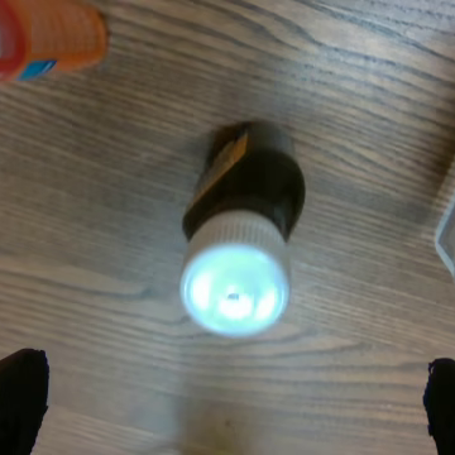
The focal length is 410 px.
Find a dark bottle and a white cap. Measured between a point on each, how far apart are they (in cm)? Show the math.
Dark bottle: at (243, 212), depth ~ 11.0 cm
White cap: at (235, 279), depth ~ 10.2 cm
Gap in the image plane ~ 1.7 cm
Depth gap = 11.0 - 10.2 = 0.8 cm
Straight-line distance = sqrt(gap in the image plane**2 + depth gap**2) = sqrt(1.7**2 + 0.8**2) = 1.9 cm
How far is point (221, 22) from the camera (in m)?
0.18
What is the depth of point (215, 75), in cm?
18.8
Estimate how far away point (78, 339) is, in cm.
25.8
